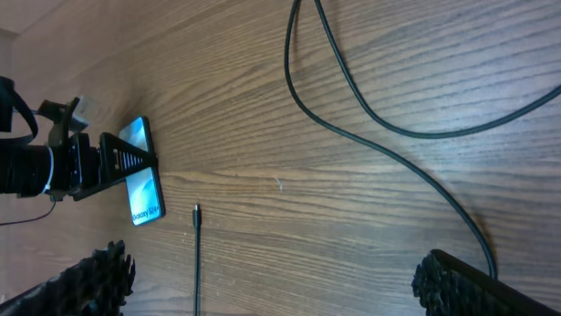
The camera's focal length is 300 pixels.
Tell me which of the spot at pixel (378, 55) and the spot at pixel (483, 141) is more distant from the lens.
A: the spot at pixel (378, 55)
B: the spot at pixel (483, 141)
A
Estimate the camera's range to the spot at pixel (528, 34).
A: 14.9 in
B: 4.6 in
C: 2.5 in
D: 8.3 in
D
What's the camera's distance to the spot at pixel (72, 187)?
A: 21.9 in
B: 14.0 in
B
